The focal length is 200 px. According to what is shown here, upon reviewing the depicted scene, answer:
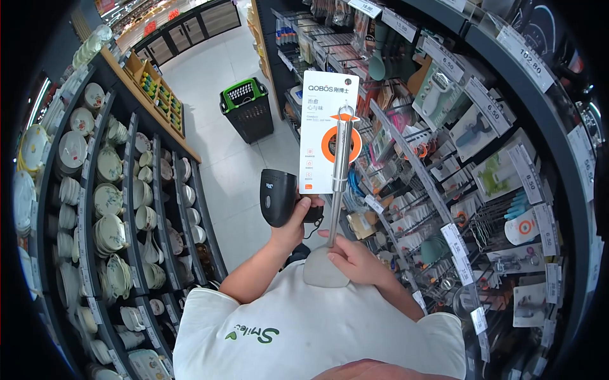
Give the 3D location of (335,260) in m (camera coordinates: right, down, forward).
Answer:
(0.047, 0.140, 0.373)

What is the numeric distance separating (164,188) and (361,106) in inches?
60.57

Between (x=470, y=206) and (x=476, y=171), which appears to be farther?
(x=470, y=206)

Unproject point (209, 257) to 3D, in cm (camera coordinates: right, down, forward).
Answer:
(-80.9, 52.1, 132.6)

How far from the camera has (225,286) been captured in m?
0.371

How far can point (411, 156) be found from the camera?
0.458 m

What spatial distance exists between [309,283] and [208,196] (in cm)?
160.5

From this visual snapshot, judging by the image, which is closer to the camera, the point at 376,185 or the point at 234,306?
the point at 234,306

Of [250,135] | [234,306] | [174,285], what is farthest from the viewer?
[250,135]

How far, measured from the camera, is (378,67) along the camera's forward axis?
0.494m

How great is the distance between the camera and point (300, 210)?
12.19 inches

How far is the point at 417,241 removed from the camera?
2.633ft

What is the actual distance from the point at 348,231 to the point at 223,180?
1189 millimetres

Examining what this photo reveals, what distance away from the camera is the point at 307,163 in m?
0.289

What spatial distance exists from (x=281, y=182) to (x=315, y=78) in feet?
0.519

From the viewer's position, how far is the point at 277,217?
29.9 cm

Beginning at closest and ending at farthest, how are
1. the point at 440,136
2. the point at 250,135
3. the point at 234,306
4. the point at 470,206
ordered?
the point at 234,306, the point at 470,206, the point at 440,136, the point at 250,135

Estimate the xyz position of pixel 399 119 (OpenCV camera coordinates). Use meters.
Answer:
(0.287, -0.238, 0.566)

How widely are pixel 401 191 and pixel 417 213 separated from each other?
137 mm

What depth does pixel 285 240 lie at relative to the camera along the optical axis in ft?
1.083

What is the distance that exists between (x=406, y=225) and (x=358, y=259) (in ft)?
1.996

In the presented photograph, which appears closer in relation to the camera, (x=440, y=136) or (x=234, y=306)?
(x=234, y=306)

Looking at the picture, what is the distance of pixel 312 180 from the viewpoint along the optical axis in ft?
0.989
